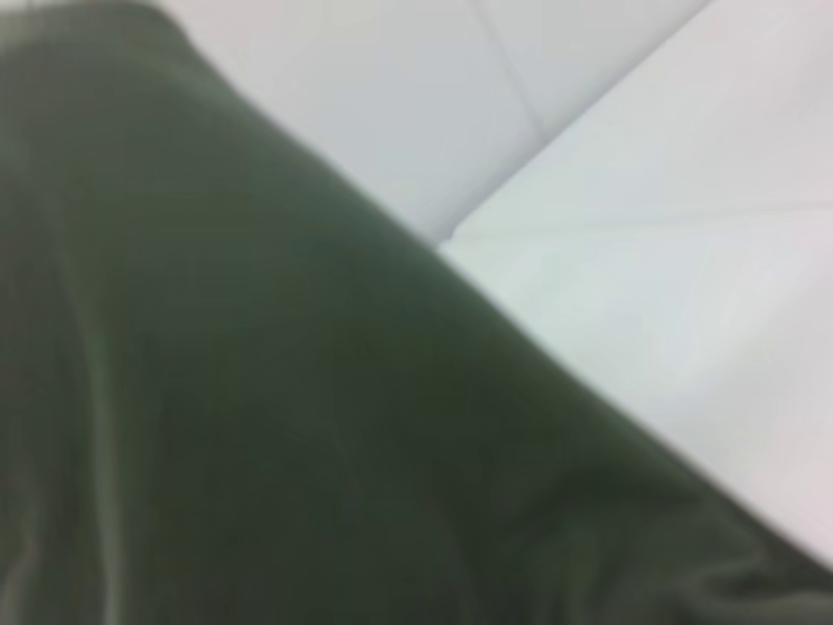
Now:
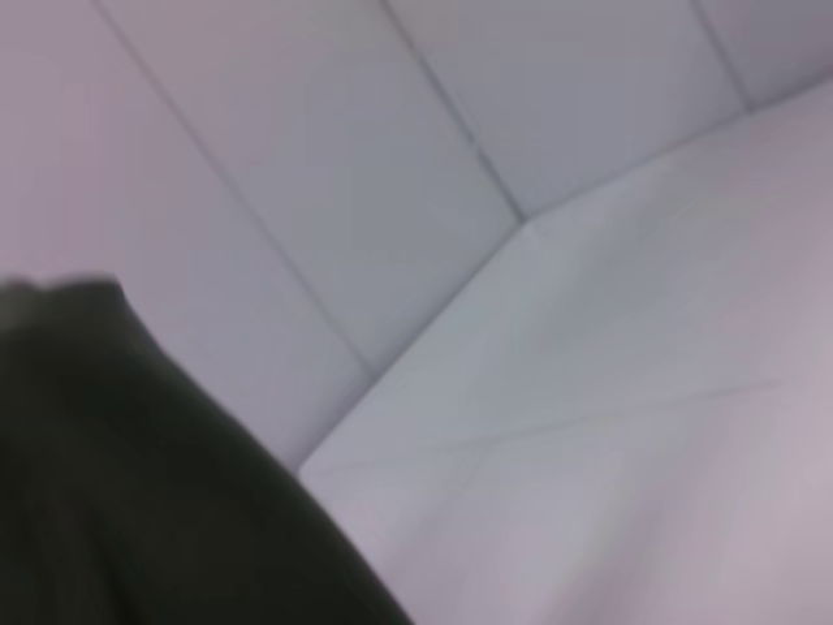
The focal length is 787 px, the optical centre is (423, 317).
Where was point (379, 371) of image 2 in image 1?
[546, 136]
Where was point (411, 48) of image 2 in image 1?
out of view
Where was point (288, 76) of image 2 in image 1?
out of view
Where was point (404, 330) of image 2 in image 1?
[580, 90]
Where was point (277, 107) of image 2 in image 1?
out of view
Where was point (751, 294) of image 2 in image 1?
out of view
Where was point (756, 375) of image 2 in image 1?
out of view
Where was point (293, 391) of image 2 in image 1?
[450, 146]
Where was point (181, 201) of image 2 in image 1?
out of view
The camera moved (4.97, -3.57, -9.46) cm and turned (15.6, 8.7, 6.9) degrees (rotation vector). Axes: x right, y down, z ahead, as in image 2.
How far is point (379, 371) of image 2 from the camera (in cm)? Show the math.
Match in image 1: (546, 136)
Lens distortion: small
With the camera's turn undone = (546, 136) rotated by (-15.6, -8.7, -6.9) degrees = (414, 348)
Shift in x = 414 - 379 = 35 px
Pixels from centre = 414 - 423 = -9 px
Depth = (focal length · move right - pixels from centre · move ahead) / shift = (787 · 4.97 - (-9) · (-9.46)) / 35 = (3911.39 - 85.14) / 35 = 3826.25 / 35 = 109.3 cm
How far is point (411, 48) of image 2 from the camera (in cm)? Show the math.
Match in image 1: out of view, so can't triangulate
Depth by eye ≈ 124.2 cm
